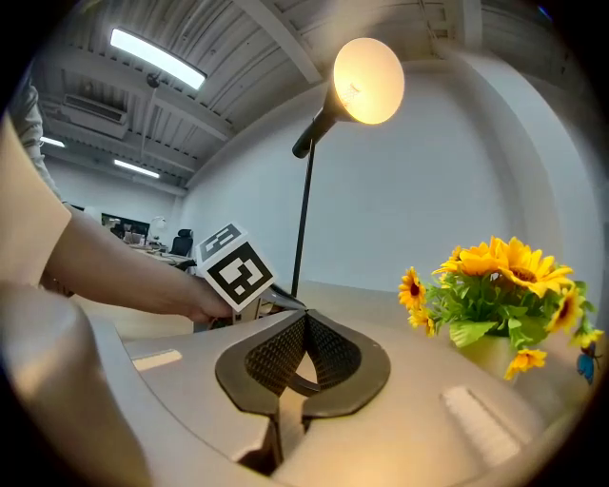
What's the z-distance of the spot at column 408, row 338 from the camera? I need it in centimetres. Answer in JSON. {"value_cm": 20.9}
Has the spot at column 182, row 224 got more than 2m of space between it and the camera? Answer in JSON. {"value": true}
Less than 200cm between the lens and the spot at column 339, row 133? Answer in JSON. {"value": true}
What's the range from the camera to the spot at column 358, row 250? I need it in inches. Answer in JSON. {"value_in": 33.2}
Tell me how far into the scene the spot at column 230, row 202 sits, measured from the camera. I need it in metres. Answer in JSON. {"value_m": 1.813}
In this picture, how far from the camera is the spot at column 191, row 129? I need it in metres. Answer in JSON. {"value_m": 2.101}
